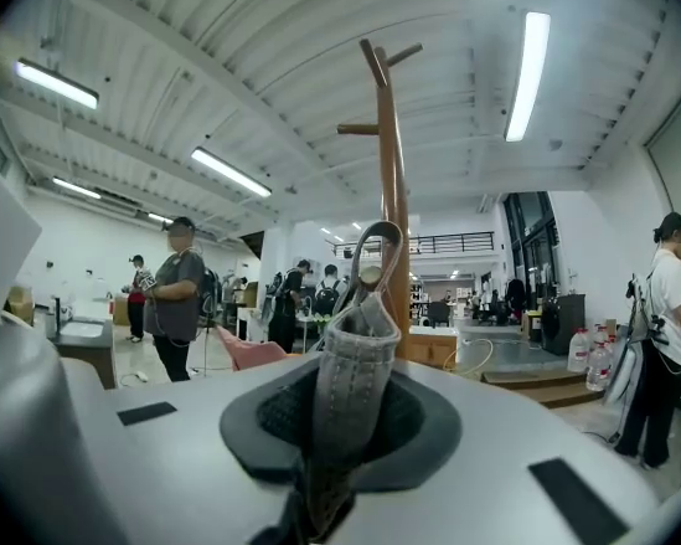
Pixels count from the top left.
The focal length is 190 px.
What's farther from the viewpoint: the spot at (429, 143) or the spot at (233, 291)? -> the spot at (233, 291)
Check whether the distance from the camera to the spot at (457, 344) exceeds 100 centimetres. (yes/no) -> yes
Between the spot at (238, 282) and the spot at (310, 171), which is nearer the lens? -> the spot at (310, 171)
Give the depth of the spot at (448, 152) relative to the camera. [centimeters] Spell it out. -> two hundred forty-two centimetres
